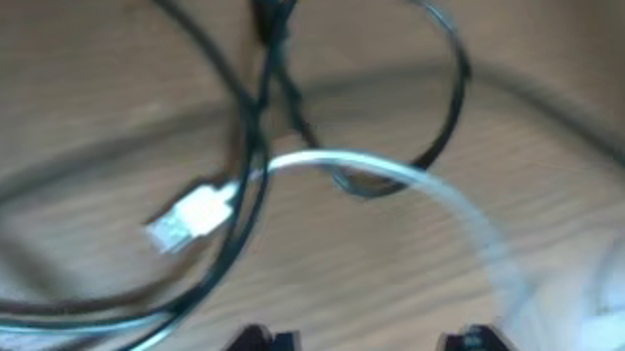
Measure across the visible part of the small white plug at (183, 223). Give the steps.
Physical size ≈ 3.6 cm
Endpoints: (155, 244), (236, 186)
Apparent size = √((236 - 155)² + (244 - 186)²) = 100 px
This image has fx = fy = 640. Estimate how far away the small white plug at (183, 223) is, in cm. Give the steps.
Depth = focal length · physical size / apparent size = 640 · 3.6 / 100 = 23.0 cm
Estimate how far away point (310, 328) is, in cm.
26.2
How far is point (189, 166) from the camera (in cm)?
23.5
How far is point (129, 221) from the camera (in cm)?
22.1
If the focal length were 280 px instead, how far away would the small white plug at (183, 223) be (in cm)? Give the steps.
Depth = focal length · physical size / apparent size = 280 · 3.6 / 100 = 10.1 cm
